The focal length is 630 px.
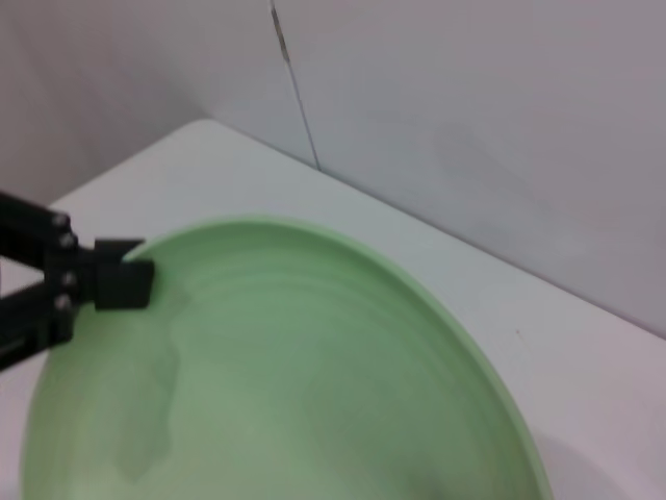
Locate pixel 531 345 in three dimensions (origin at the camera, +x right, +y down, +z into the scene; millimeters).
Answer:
(130, 64, 430)

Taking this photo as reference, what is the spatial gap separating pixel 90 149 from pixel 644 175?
106.1cm

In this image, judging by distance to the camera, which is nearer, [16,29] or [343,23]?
[343,23]

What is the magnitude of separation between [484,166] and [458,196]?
0.048m

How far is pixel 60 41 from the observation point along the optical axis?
3.196 feet

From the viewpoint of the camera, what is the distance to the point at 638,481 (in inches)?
13.81

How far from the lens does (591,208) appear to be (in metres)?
0.393

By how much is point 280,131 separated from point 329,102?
0.381ft

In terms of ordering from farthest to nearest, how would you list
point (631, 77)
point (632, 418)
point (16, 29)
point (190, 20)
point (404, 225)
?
1. point (16, 29)
2. point (190, 20)
3. point (404, 225)
4. point (632, 418)
5. point (631, 77)

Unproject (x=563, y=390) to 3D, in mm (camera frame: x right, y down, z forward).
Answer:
(141, 87, 401)

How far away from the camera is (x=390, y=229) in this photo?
21.39 inches

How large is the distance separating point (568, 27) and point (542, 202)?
126 mm

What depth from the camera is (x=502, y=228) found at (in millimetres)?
469

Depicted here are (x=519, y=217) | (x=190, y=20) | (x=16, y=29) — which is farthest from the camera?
(x=16, y=29)

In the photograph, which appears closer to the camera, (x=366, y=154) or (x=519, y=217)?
(x=519, y=217)

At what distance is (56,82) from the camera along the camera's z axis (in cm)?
105.8

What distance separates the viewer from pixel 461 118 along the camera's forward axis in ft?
1.398

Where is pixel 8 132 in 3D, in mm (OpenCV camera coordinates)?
(-570, -204, 1095)

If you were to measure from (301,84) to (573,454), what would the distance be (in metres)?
0.362

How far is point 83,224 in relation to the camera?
0.646 m

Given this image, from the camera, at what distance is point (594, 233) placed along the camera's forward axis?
15.91 inches

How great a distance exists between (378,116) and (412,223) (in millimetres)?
100
